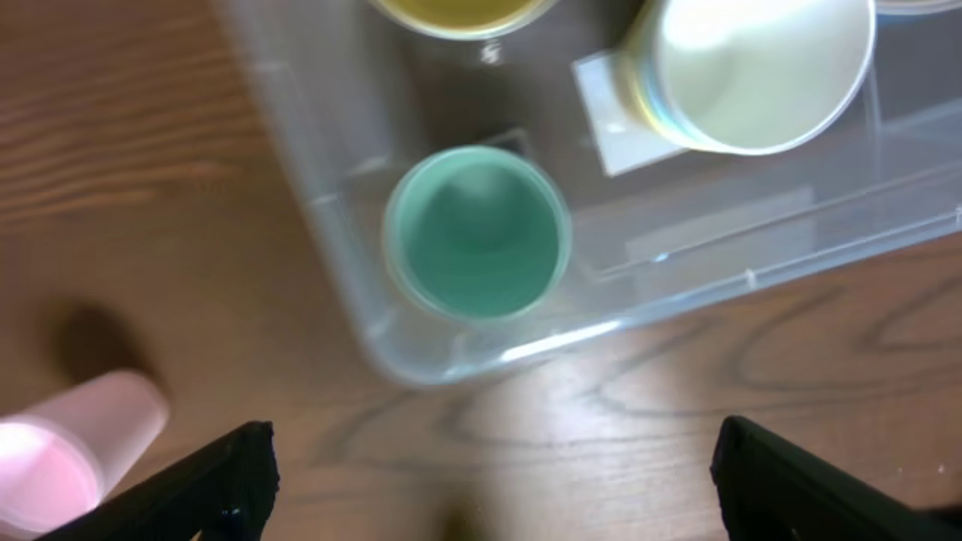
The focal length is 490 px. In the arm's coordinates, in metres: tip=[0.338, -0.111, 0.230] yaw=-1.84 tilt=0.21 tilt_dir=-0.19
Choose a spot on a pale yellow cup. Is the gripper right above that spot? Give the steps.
Pale yellow cup: pixel (466, 24)
Where the gripper would land: (487, 273)
Error right in the image ≈ -0.012 m
Error up in the image ≈ 0.115 m
Image right, in the arm's axes = (cos(yaw), sin(yaw)) = (cos(-1.84), sin(-1.84)) = (-0.266, -0.964)
Image up, in the arm's axes = (-sin(yaw), cos(yaw)) = (0.964, -0.266)
Move = error right · image right + error up · image up = -0.012 · (-0.266, -0.964) + 0.115 · (0.964, -0.266) = (0.114, -0.019) m
Target = tip + move = (0.338, -0.111) + (0.114, -0.019) = (0.452, -0.130) m
Distance to move = √(0.114² + (-0.019)²) = 0.116 m
Lined up (within 0.02 m)? 0.116 ≥ 0.02, so no
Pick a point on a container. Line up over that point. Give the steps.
Container: pixel (710, 226)
Where the gripper would land: (487, 273)
Error right in the image ≈ 0.146 m
Error up in the image ≈ 0.010 m
Image right, in the arm's axes = (cos(yaw), sin(yaw)) = (cos(-1.84), sin(-1.84)) = (-0.266, -0.964)
Image up, in the arm's axes = (-sin(yaw), cos(yaw)) = (0.964, -0.266)
Move = error right · image right + error up · image up = 0.146 · (-0.266, -0.964) + 0.010 · (0.964, -0.266) = (-0.029, -0.143) m
Target = tip + move = (0.338, -0.111) + (-0.029, -0.143) = (0.309, -0.254) m
Distance to move = √((-0.029)² + (-0.143)²) = 0.146 m
Already lined up (within 0.02 m)? 0.146 ≥ 0.02, so no
